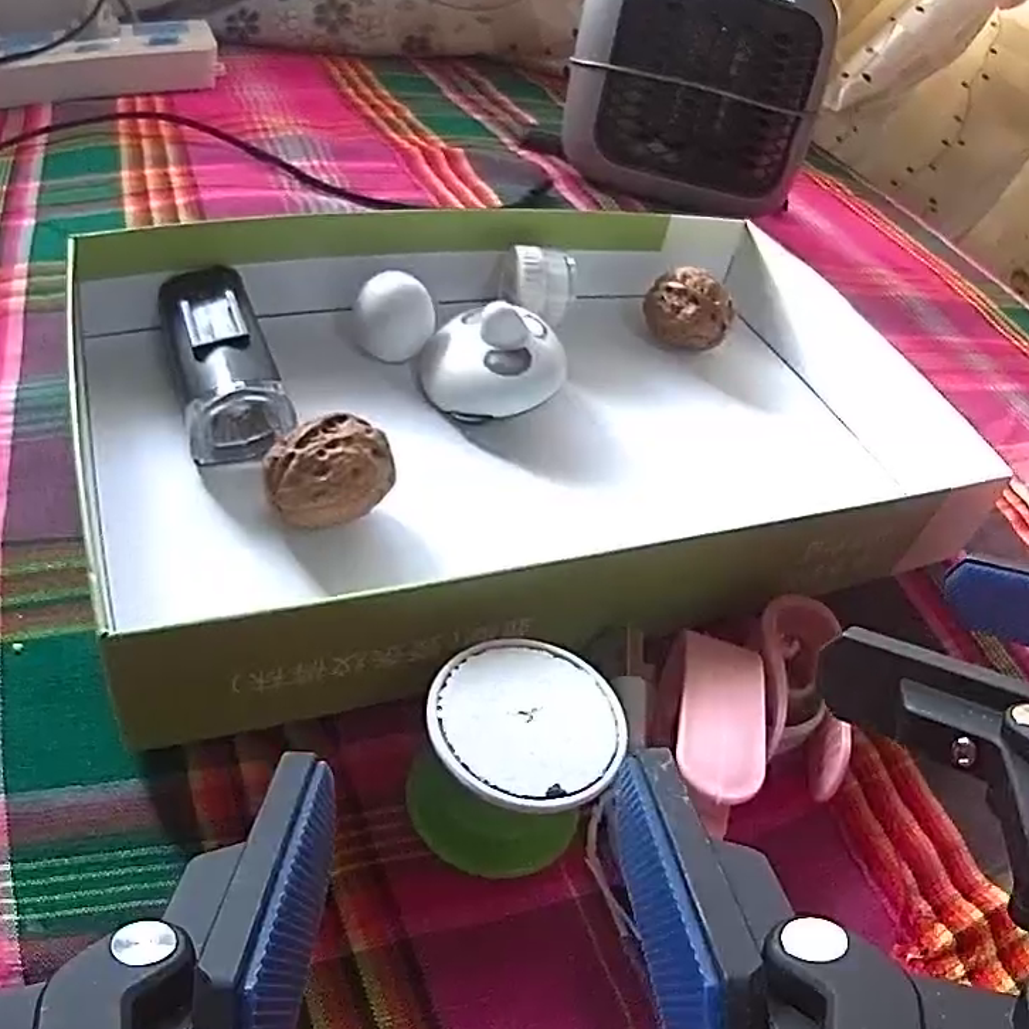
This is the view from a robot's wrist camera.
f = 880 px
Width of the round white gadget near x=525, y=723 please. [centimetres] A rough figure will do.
Best guess: 3 cm.

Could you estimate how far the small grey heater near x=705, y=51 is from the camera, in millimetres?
It's roughly 334 mm from the lens.

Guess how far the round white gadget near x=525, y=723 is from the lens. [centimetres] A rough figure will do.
Approximately 14 cm.

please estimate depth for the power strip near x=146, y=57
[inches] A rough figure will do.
I'd say 15 in.

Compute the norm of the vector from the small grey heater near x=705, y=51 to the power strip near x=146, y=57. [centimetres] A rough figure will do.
It's about 28 cm.

